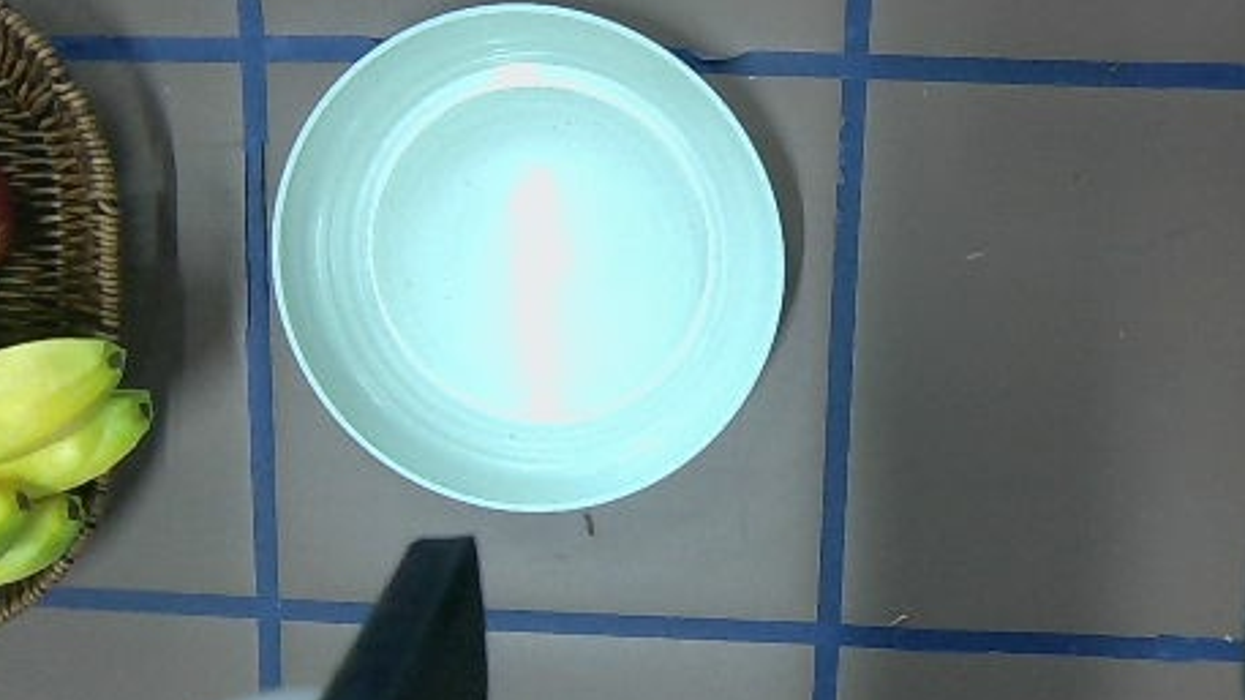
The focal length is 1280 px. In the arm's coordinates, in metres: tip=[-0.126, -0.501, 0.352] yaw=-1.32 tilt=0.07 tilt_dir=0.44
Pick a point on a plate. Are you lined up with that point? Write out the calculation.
Plate: at (527, 254)
Going straight down, the gripper lands at: (833, 226)
Error right in the image ≈ -0.122 m
Error up in the image ≈ -0.010 m
Image right, in the arm's axes = (cos(yaw), sin(yaw)) = (cos(-1.32), sin(-1.32)) = (0.248, -0.969)
Image up, in the arm's axes = (-sin(yaw), cos(yaw)) = (0.969, 0.248)
Move = error right × image right + error up × image up = -0.122 × (0.248, -0.969) + (-0.010) × (0.969, 0.248) = (-0.040, 0.116) m
New position = tip + move = (-0.126, -0.501) + (-0.040, 0.116) = (-0.166, -0.385) m
Distance to move = √((-0.040)² + 0.116²) = 0.123 m
Lined up (within 0.02 m)? 0.123 ≥ 0.02, so no
